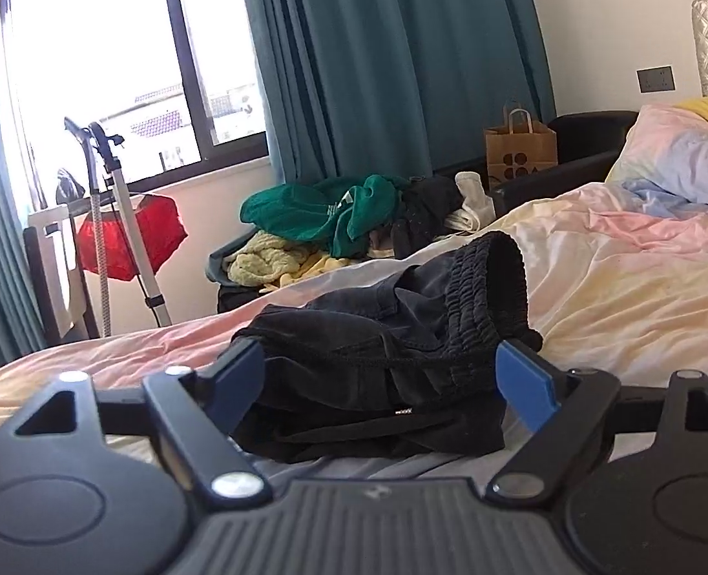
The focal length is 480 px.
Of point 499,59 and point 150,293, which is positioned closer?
point 150,293

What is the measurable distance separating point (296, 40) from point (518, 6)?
1.04 meters

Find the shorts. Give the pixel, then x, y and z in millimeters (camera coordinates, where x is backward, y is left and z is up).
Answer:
(392,350), at (-412, -33, -55)

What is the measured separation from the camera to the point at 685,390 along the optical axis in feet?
0.25

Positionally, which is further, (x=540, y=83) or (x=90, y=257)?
(x=540, y=83)

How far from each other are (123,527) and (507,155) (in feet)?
6.28

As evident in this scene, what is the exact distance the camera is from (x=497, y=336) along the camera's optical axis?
14.31 inches

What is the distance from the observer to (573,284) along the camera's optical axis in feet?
2.16

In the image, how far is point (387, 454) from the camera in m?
0.41

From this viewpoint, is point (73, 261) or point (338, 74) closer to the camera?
point (73, 261)

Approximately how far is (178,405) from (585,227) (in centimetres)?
87.3

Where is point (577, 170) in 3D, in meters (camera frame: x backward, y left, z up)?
(-1.271, -0.652, 0.333)

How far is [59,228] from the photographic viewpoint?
1.23 m

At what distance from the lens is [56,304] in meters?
1.15

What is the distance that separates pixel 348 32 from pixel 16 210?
155.0 centimetres

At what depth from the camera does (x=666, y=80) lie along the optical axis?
1.31 metres

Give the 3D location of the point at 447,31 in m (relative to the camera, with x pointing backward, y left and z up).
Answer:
(-1.827, -0.392, 1.089)

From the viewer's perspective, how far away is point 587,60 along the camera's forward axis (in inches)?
66.47
